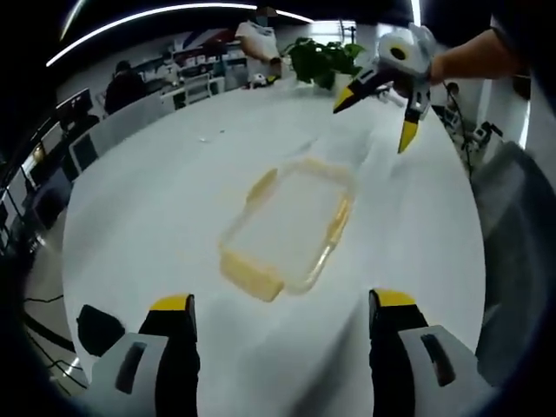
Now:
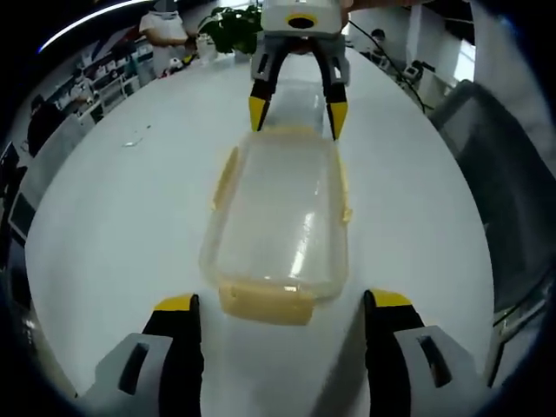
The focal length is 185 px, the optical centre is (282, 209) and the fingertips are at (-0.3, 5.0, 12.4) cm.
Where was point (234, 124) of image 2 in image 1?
[287, 148]
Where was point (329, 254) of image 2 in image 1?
[312, 261]
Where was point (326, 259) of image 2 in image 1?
[308, 262]
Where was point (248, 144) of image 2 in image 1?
[288, 170]
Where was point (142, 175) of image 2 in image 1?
[206, 166]
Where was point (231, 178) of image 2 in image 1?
[266, 190]
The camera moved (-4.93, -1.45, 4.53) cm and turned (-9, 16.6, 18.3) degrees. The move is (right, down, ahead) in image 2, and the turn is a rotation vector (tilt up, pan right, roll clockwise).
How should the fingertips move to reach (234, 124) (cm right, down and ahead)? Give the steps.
Same point in image 1: (287, 148)
Lens distortion: too large to triangulate
Estimated depth ≈ 24.2 cm
Right of the camera ≈ -6.9 cm
Down from the camera ≈ -12.4 cm
Offset = (right, down, depth) − fingertips = (-6.9, -12.4, 24.2) − (-0.3, 5.0, 12.4) = (-6.6, -17.4, 11.8) cm
Is that point where the fingertips would close? no
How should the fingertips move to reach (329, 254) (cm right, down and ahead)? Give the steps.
Same point in image 1: (312, 261)
Lens distortion: small
With the camera's turn undone = (312, 261) rotated by (9, -16.6, -18.3) degrees = (268, 227)
Disparity in x = 268 − 329 = -61 px
Pixels from centre = 268 − 282 = -14 px
Depth = (focal length × move right − pixels from centre × move ahead) / disparity = (185 × (-4.93) − (-14) × 4.53) / (-61) = (-912.05 − (-63.42)) / (-61) = -848.63 / (-61) = 13.9 cm
Right of the camera ≈ 3.7 cm
Down from the camera ≈ 3.5 cm
Offset = (right, down, depth) − fingertips = (3.7, 3.5, 13.9) − (-0.3, 5.0, 12.4) = (4.0, -1.5, 1.5) cm
Is that point where the fingertips would close? maybe
